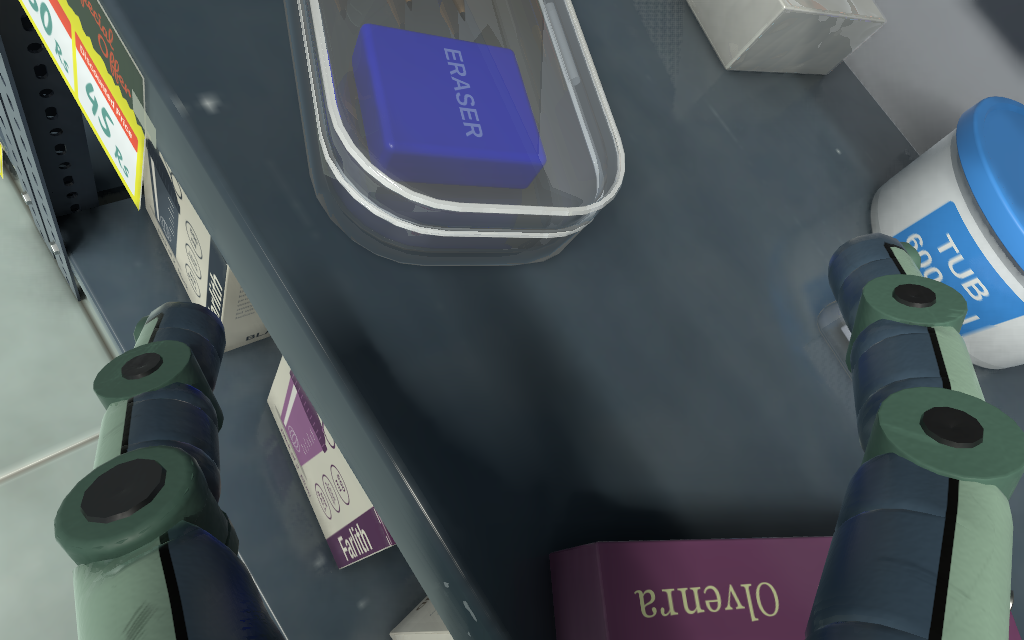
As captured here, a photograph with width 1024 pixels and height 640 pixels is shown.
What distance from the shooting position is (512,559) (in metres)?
0.17

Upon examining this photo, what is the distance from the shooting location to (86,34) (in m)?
0.21

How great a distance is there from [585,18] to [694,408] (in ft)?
0.61

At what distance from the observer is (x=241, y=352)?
575mm

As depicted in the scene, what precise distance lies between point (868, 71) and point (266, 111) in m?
0.40

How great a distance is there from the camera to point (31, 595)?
512 millimetres

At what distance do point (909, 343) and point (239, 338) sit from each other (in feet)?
1.85

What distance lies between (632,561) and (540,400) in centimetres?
5.6

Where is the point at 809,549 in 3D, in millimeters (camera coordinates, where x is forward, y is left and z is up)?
(182, -86, -66)

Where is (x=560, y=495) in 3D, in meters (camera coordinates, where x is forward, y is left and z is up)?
(0.183, -0.014, -0.051)

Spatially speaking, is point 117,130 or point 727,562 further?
point 117,130

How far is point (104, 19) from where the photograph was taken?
19.3 centimetres

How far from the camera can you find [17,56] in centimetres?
40.6

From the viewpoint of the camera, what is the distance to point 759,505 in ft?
0.70

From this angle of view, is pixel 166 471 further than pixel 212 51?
No

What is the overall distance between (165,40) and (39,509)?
0.52m

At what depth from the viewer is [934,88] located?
0.40 m

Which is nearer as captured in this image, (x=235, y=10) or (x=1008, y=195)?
(x=235, y=10)

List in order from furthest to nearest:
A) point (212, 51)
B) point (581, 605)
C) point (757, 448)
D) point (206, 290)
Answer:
point (206, 290), point (757, 448), point (212, 51), point (581, 605)

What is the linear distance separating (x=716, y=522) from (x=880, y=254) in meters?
0.14

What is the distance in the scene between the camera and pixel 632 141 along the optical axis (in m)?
0.27

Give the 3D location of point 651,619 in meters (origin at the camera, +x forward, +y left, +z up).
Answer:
(0.152, -0.034, -0.072)

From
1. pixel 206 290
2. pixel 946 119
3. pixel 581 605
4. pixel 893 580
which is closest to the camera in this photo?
pixel 893 580
